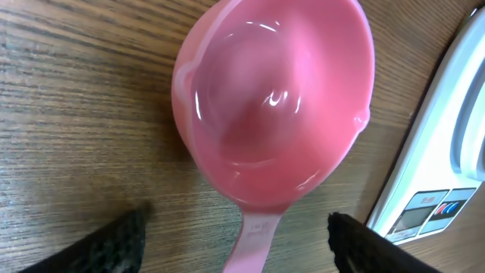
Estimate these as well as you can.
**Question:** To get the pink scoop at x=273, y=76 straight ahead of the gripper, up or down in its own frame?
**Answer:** up

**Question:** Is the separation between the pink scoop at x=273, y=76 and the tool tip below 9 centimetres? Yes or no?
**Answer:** yes

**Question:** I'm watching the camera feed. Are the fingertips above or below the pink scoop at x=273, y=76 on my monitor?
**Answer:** below

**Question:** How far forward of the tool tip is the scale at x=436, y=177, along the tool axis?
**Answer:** 0.082 metres

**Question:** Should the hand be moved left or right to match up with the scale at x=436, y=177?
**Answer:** right

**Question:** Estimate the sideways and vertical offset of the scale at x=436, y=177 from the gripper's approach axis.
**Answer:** right by 0.148 metres, then down by 0.037 metres

